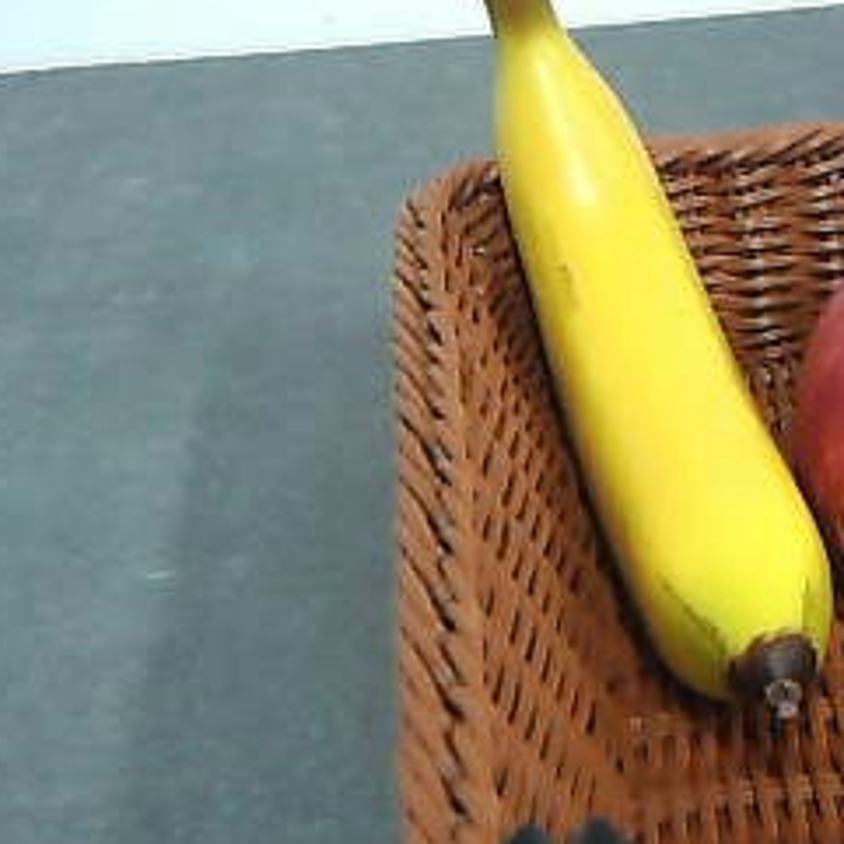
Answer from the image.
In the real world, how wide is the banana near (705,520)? 3.6 cm.
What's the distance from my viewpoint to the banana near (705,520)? 28.7 cm.
